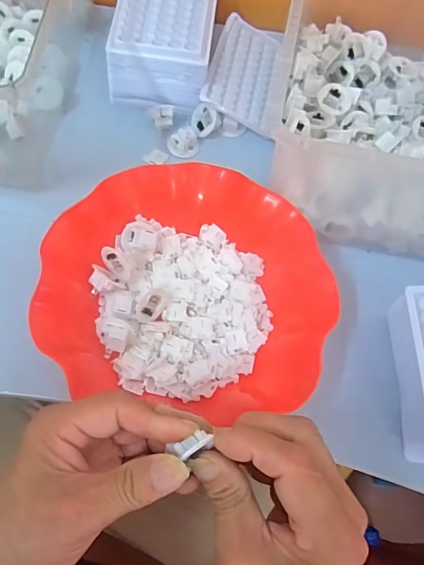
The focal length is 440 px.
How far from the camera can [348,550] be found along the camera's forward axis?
18.6 centimetres

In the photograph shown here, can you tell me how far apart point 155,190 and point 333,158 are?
153 mm

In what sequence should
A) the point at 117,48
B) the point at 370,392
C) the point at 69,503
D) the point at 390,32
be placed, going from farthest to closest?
the point at 390,32
the point at 117,48
the point at 370,392
the point at 69,503

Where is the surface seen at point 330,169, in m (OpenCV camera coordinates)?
(0.098, -0.093, 0.397)

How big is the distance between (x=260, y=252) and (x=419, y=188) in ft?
0.485

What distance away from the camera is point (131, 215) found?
384mm

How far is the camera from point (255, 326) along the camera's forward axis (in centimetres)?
37.8

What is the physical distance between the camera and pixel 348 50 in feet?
1.656

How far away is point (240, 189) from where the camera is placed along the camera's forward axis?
1.259ft

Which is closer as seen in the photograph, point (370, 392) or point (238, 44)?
point (370, 392)

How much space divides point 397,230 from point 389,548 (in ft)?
2.560

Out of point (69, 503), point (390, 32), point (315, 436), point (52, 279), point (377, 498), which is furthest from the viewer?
point (377, 498)

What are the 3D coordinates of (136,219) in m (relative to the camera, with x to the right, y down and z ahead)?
(-0.069, -0.053, 0.388)

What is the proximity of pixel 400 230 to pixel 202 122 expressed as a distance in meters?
0.223

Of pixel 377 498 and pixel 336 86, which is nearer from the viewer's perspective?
pixel 336 86

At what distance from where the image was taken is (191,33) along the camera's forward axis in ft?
1.445

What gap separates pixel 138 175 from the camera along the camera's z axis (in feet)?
1.210

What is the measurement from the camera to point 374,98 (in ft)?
1.594

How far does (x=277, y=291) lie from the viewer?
38.9 cm

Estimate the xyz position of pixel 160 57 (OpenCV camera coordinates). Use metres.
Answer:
(-0.051, -0.206, 0.429)

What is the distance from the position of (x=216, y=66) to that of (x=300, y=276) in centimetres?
24.5

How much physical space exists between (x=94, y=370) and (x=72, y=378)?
2.3cm

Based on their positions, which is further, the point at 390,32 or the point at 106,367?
the point at 390,32
